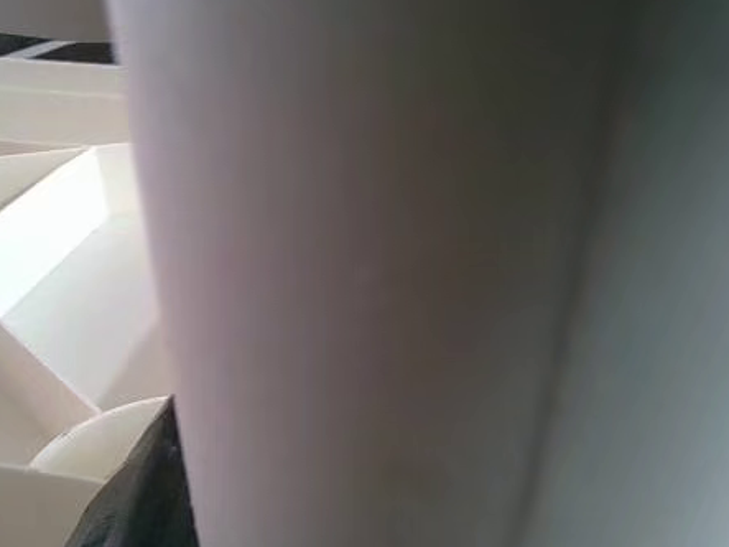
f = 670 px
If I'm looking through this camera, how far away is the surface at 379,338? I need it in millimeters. 47 millimeters.
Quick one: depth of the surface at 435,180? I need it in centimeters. 4.2 centimeters.
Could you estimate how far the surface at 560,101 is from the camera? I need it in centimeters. 4.0 centimeters.
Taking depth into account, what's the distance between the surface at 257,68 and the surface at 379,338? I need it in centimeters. 2.0 centimeters.
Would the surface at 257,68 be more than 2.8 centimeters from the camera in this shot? Yes.
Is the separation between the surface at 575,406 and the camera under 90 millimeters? Yes.
